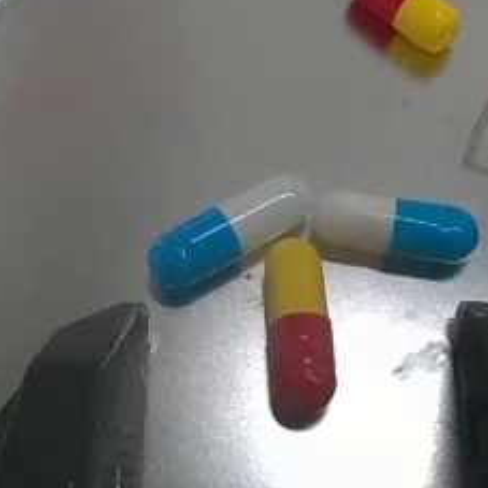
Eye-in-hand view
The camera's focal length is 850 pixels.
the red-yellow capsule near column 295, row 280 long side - 2 centimeters
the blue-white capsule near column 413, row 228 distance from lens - 11 centimeters
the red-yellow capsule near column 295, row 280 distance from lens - 10 centimeters
